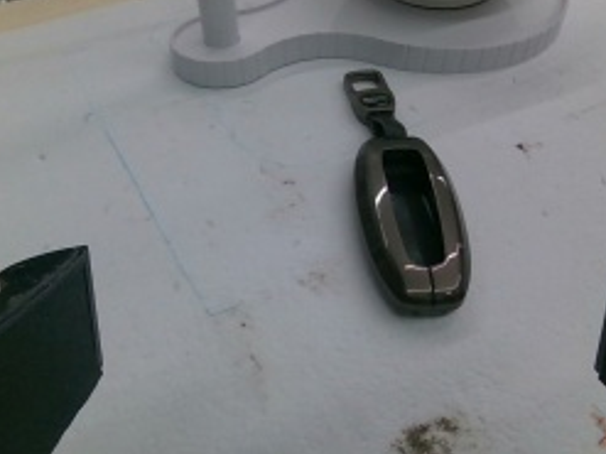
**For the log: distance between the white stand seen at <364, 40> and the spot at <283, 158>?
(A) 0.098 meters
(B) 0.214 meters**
A

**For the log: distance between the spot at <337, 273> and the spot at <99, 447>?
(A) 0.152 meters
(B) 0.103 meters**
B

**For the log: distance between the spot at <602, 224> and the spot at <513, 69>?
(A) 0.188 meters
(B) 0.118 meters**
B

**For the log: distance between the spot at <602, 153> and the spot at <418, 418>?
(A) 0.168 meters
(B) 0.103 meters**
A

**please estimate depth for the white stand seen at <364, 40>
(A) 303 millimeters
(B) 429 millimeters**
A

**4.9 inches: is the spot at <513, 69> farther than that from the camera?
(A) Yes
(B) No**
A

